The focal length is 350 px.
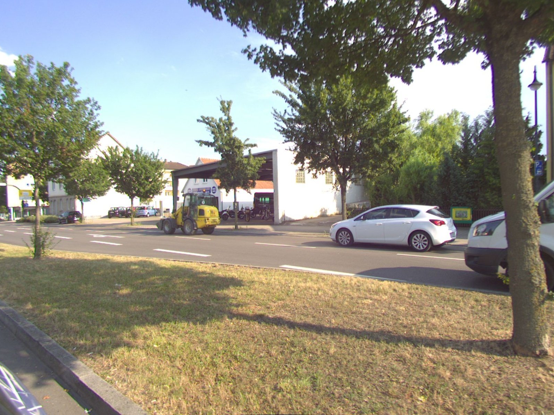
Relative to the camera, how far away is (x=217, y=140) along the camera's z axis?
837 inches

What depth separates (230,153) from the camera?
21512 mm

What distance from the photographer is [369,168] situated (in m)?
15.1

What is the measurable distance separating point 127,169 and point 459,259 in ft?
89.3

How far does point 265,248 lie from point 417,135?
22096mm

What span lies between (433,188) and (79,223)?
121 ft

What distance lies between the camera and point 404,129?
15991mm

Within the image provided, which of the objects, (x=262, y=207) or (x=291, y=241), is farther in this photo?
(x=262, y=207)

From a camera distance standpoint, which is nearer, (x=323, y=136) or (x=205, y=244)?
(x=205, y=244)

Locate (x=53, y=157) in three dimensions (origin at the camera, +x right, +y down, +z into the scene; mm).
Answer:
(-5610, -1231, 8745)

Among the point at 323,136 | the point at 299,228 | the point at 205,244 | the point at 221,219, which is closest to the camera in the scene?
the point at 205,244

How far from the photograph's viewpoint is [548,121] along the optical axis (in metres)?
14.5

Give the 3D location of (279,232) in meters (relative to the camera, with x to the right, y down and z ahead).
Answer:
(0.14, 1.41, 20.25)

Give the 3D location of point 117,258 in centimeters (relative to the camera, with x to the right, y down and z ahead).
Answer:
(-446, 140, 972)

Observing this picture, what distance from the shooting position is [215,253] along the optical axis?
11545 millimetres

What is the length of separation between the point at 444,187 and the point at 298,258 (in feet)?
39.2

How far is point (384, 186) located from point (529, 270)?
59.5ft

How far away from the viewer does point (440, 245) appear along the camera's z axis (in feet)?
33.6

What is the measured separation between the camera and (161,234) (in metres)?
21.2

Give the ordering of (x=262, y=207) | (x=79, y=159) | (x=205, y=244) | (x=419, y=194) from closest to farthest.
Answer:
(x=79, y=159), (x=205, y=244), (x=419, y=194), (x=262, y=207)

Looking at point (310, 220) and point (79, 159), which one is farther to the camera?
point (310, 220)

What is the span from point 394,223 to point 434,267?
10.8 feet

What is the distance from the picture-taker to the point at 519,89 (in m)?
2.88
